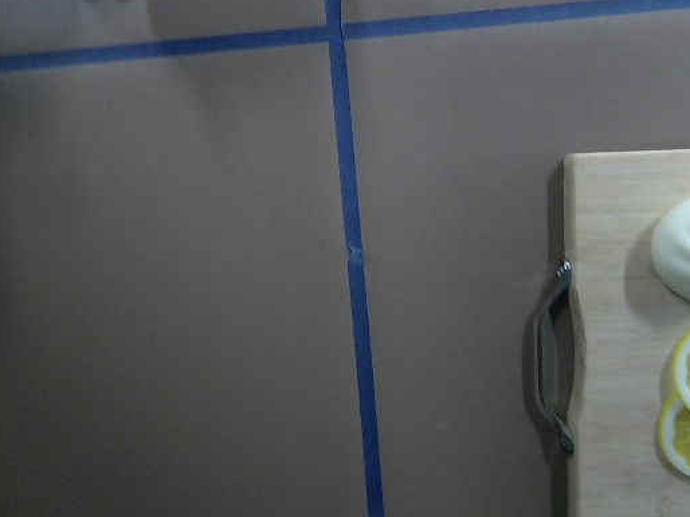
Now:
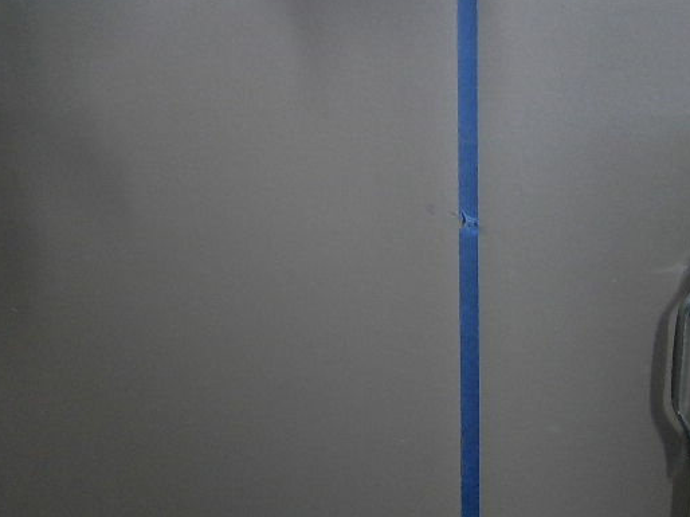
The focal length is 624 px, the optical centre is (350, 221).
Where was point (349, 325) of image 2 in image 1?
[261, 347]
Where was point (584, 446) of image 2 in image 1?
[470, 440]
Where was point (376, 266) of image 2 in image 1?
[280, 296]
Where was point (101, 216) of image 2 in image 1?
[48, 269]
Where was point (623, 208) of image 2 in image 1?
[484, 234]
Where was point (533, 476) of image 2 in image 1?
[429, 468]
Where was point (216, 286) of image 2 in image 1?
[148, 321]
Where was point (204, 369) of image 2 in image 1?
[142, 393]
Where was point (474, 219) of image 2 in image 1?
[359, 250]
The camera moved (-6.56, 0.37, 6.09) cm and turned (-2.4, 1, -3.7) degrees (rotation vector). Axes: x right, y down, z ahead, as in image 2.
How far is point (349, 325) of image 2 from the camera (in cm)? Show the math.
Same point in image 1: (261, 347)
Lens distortion: small
With the camera's turn undone = (261, 347) rotated by (2.4, -1, 3.7) degrees = (243, 314)
Shift in x = 243 − 349 = -106 px
Pixels from centre = 243 − 350 = -107 px
Depth = (focal length × move right − pixels from centre × move ahead) ÷ shift = (624 × (-6.56) − (-107) × 6.09) ÷ (-106) = (-4093.44 − (-651.63)) ÷ (-106) = -3441.81 ÷ (-106) = 32.5 cm
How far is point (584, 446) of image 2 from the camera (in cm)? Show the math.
Same point in image 1: (470, 440)
Lens distortion: small
With the camera's turn undone = (470, 440) rotated by (2.4, -1, 3.7) degrees = (444, 417)
Shift in x = 444 − 584 = -140 px
Pixels from centre = 444 − 350 = 94 px
Depth = (focal length × move right − pixels from centre × move ahead) ÷ shift = (624 × (-6.56) − 94 × 6.09) ÷ (-140) = (-4093.44 − 572.46) ÷ (-140) = -4665.9 ÷ (-140) = 33.3 cm
